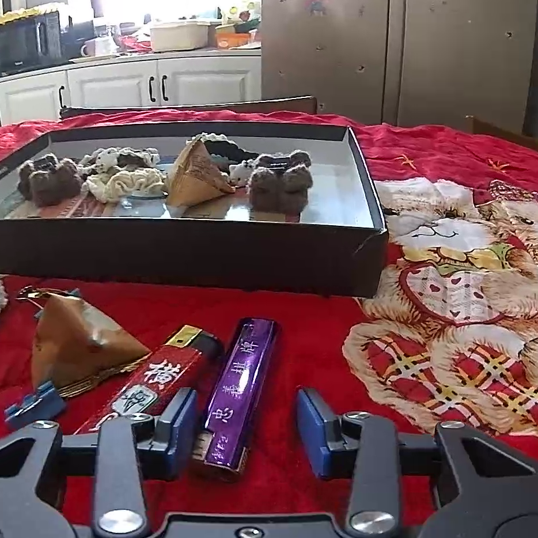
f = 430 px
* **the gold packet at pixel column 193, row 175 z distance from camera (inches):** 11.8
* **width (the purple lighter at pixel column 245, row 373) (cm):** 1.8
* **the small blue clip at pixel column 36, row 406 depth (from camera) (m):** 0.157
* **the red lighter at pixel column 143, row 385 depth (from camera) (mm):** 169
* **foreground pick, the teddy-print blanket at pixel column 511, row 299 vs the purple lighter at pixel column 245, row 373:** purple lighter
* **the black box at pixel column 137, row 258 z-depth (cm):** 23.6
